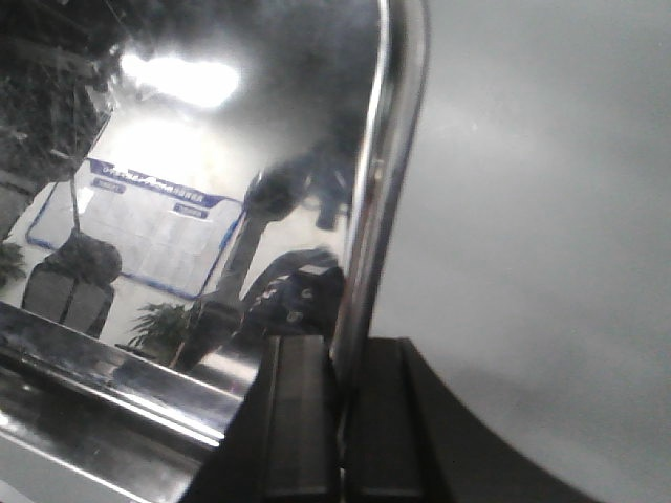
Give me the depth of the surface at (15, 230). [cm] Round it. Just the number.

19

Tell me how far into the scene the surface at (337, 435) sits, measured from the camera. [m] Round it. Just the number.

0.09

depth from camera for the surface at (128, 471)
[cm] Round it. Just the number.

17

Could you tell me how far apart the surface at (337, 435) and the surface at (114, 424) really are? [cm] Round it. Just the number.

12

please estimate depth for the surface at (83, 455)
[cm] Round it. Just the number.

17

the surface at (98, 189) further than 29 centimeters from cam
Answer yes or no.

no

